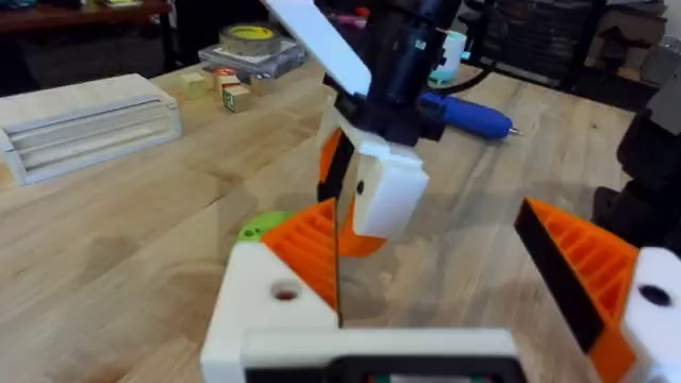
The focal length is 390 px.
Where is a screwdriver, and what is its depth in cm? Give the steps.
Location: (476, 118)
Edge pixels: (465, 131), (474, 104)
Apparent size = sqrt((474 - 465)^2 + (131 - 104)^2) = 28 px
Real size ≈ 4.4 cm
Depth = focal length * real size / apparent size = 390 * 4.4 / 28 = 61.3 cm
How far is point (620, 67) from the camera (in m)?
1.65
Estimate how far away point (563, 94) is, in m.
0.84
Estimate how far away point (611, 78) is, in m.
1.64
